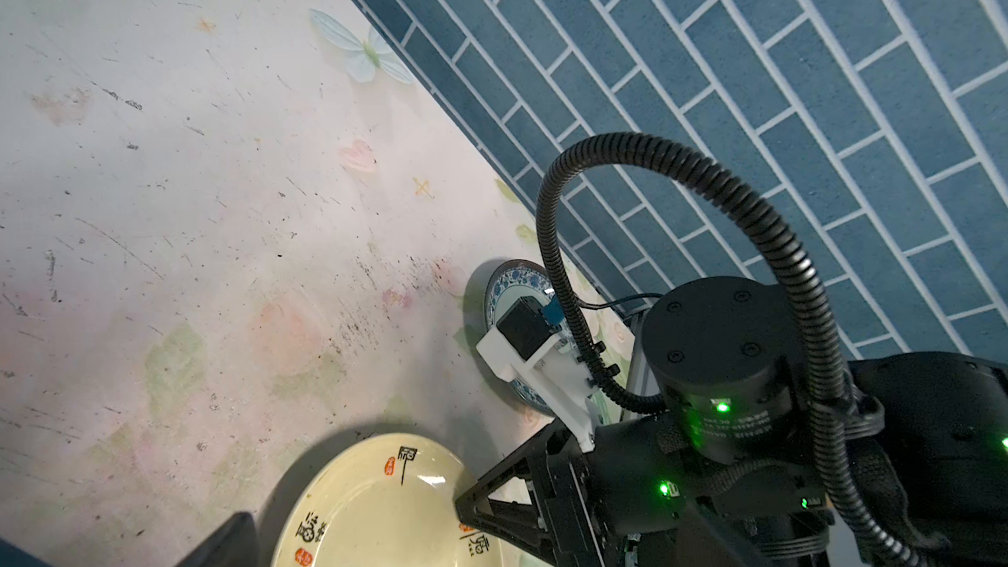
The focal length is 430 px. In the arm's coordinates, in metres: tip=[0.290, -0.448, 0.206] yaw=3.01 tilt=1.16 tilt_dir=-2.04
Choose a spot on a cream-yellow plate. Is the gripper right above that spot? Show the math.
Cream-yellow plate: pixel (378, 559)
Where the gripper would land: (239, 562)
Offset right in the picture: about 0.080 m
Offset up in the picture: about 0.003 m
Picture right, in the arm's axes = (cos(yaw), sin(yaw)) = (cos(3.01), sin(3.01)) = (-0.991, 0.131)
Picture up, in the arm's axes = (-sin(yaw), cos(yaw)) = (-0.131, -0.991)
Move = offset right * picture right + offset up * picture up = 0.080 * (-0.991, 0.131) + 0.003 * (-0.131, -0.991) = (-0.080, 0.008) m
New position = tip + move = (0.290, -0.448) + (-0.080, 0.008) = (0.210, -0.440) m
Length of the move = sqrt((-0.080)^2 + 0.008^2) = 0.080 m
Lined up (within 0.02 m)? 0.080 >= 0.02, so no
